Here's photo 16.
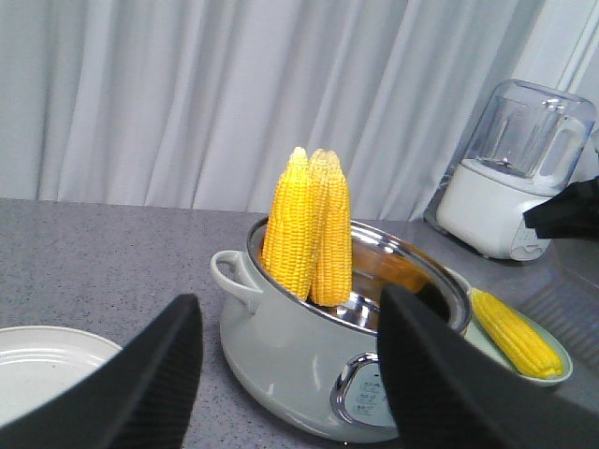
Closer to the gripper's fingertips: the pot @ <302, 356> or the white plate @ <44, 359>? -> The pot.
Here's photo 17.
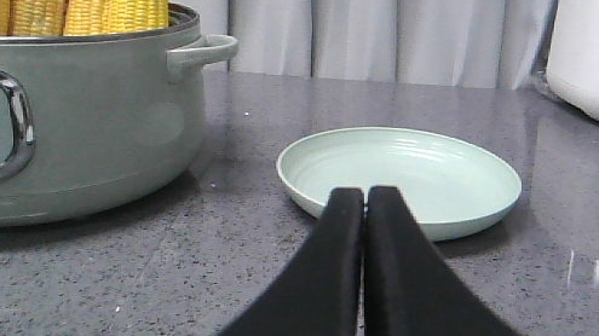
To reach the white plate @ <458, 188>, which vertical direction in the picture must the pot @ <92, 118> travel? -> Down.
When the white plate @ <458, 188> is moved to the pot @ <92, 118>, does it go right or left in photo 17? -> Left.
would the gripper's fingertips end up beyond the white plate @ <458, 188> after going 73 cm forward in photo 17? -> Yes.
